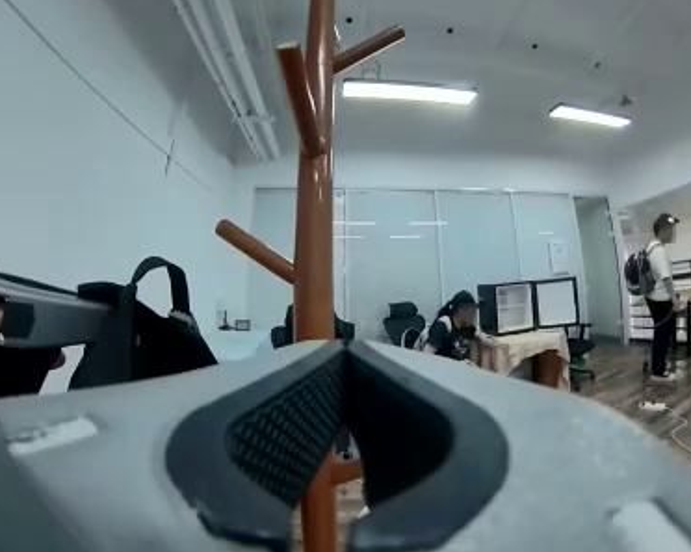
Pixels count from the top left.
Point (515, 19) is at a depth of 6 feet.
Point (402, 54) is at a depth of 7 feet.
Point (552, 197) is at a depth of 11 feet.
Point (142, 30) is at a depth of 3 feet.
Point (547, 181) is at a depth of 11 feet.
Point (223, 177) is at a depth of 9 feet.
